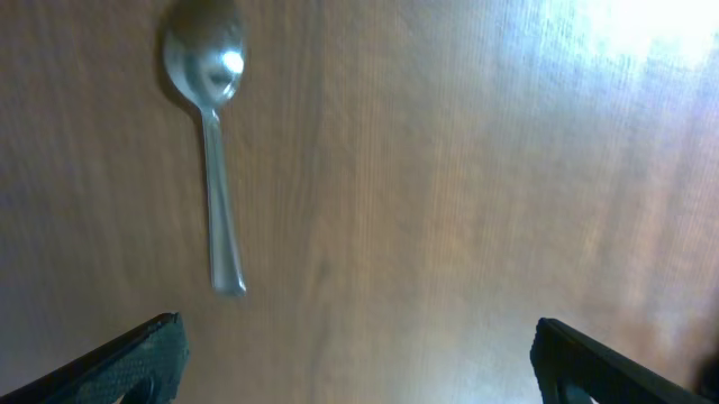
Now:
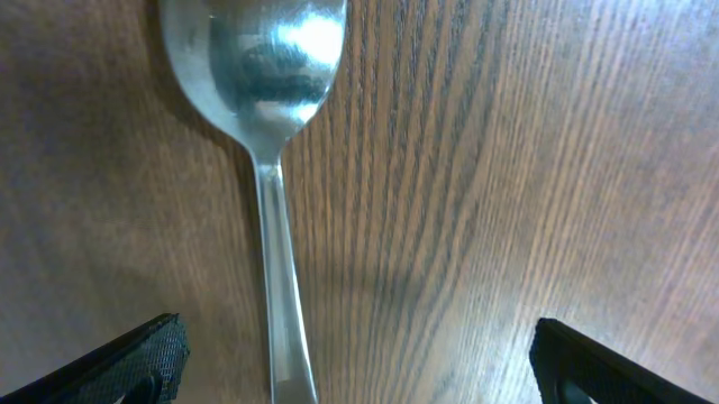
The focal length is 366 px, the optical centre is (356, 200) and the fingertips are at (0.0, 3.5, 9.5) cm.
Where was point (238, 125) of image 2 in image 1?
[194, 93]
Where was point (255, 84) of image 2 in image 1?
[203, 73]
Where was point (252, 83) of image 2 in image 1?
[201, 77]
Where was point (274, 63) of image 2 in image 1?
[212, 66]
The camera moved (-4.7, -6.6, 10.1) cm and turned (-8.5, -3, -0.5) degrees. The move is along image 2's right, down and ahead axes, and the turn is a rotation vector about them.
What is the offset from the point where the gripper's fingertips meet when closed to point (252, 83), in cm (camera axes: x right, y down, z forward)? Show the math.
Match in image 1: (201, 77)
Lens distortion: small
With the camera's turn undone = (201, 77) rotated by (8.5, 3, 0.5) degrees = (215, 15)
Shift in y = 15 - 83 = -68 px
Pixels from centre = 15 - 200 = -185 px
Depth = (focal length * move down - pixels from centre * move ahead) / shift = (366 * (-6.6) - (-185) * 10.1) / (-68) = (-2415.6 - (-1868.5)) / (-68) = -547.1 / (-68) = 8.0 cm
Right of the camera = (x - centre x) * depth / focal length = (252 - 356) * 8.0 / 366 = -2.3 cm
Down from the camera = (y - centre y) * depth / focal length = (83 - 200) * 8.0 / 366 = -2.6 cm
Offset = (right, down, depth) - fingertips = (-2.3, -2.6, 8.0) - (0.0, 3.5, 9.5) = (-2.3, -6.1, -1.5) cm
Between the fingers? no
